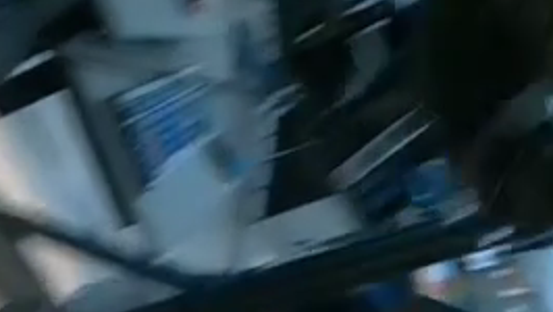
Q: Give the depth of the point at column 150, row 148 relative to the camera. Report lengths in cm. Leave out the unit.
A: 108.0
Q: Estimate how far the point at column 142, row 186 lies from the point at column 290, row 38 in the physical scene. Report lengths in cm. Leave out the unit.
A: 62.1
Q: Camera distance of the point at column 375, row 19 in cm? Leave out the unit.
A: 43.8
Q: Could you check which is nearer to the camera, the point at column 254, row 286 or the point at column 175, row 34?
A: point at column 254, row 286
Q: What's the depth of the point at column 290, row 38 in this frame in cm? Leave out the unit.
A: 44.5
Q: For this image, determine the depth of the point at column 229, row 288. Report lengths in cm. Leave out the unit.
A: 70.6
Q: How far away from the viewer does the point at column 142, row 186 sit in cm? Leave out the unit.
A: 101.5
